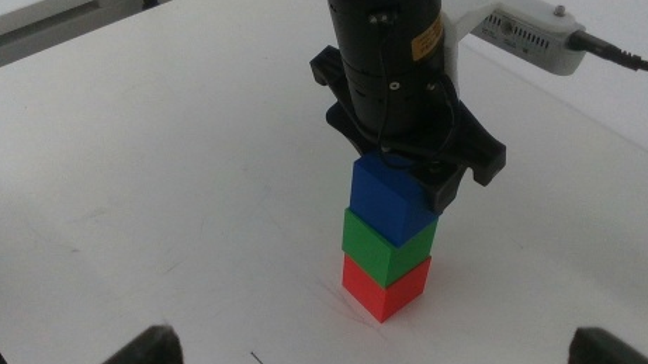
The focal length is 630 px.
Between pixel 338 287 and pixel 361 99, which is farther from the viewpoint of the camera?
pixel 338 287

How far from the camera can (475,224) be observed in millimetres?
598

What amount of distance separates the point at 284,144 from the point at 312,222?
108 mm

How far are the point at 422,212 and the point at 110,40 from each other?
0.501m

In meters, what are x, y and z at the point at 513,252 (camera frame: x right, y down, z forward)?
(0.173, 0.064, 0.576)

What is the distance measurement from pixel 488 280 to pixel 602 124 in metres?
0.269

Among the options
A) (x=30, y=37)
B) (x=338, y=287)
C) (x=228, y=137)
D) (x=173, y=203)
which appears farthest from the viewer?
(x=30, y=37)

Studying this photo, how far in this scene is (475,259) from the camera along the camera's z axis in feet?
1.863

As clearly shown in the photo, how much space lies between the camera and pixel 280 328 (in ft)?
1.693

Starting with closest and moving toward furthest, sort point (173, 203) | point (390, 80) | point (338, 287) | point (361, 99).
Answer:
point (390, 80), point (361, 99), point (338, 287), point (173, 203)

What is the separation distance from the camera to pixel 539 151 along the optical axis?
67.1cm

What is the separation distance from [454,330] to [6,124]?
494 mm

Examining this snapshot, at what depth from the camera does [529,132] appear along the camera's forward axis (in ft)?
2.265

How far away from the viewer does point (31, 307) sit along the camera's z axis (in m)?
0.528

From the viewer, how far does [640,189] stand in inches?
24.99

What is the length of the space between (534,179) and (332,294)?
25.1cm

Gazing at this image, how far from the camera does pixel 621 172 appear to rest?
651 mm

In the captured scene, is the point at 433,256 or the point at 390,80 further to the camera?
the point at 433,256

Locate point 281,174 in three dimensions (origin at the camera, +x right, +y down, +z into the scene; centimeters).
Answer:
(-4.2, -0.7, 63.0)

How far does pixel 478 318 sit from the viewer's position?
1.729ft

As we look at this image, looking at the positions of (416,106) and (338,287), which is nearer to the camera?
(416,106)

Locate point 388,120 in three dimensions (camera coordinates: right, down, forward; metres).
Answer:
(0.034, -0.033, 0.339)

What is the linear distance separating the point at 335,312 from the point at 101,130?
0.321 m
